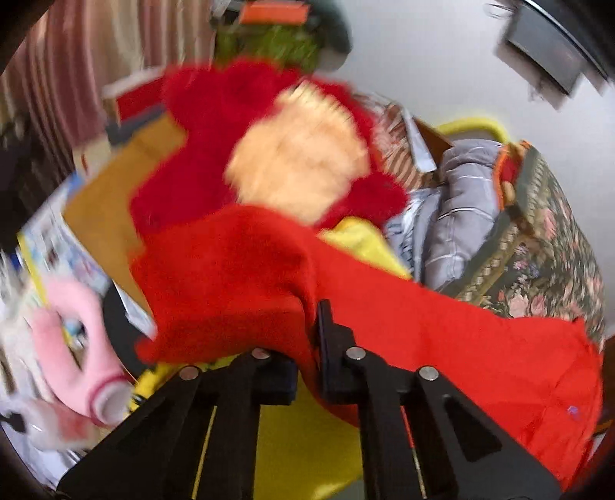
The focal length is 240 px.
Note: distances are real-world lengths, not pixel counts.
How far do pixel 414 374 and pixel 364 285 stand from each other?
0.336 feet

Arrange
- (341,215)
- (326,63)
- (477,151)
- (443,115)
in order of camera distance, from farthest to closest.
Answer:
(326,63) > (443,115) > (477,151) > (341,215)

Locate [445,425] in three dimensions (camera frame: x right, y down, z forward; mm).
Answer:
(37, 48, 42)

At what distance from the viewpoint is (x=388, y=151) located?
542 millimetres

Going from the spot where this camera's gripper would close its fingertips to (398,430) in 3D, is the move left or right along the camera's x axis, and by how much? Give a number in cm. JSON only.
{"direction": "right", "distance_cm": 2.3}

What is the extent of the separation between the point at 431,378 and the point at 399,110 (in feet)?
2.215

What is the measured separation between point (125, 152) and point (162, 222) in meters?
0.234

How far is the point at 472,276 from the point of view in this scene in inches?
8.92

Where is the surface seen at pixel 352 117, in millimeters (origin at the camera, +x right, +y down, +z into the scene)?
(43, -125, 199)

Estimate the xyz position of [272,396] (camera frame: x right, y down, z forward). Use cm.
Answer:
(-1.2, 4.9, 6.7)

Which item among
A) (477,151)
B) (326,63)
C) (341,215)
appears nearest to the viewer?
(341,215)

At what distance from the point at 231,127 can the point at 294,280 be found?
0.431 ft

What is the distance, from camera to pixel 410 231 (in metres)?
0.308

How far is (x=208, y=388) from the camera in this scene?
0.209ft

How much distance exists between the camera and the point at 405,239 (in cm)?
29.9

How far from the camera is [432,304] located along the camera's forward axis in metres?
0.198

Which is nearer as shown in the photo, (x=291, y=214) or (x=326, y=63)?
(x=291, y=214)

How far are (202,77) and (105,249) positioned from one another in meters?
0.204

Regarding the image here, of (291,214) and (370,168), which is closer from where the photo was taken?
(291,214)

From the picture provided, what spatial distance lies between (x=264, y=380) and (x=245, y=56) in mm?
1205

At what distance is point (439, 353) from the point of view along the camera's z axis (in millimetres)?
164

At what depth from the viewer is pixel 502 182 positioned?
0.866 ft

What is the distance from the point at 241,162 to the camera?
157mm

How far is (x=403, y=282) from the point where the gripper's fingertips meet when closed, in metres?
0.107

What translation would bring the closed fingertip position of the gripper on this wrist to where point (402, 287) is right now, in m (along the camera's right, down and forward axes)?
(0.082, 0.000, 0.062)

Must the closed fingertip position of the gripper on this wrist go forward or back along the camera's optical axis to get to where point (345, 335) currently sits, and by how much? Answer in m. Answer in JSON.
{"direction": "back", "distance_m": 0.038}

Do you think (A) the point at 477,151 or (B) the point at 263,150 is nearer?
(B) the point at 263,150
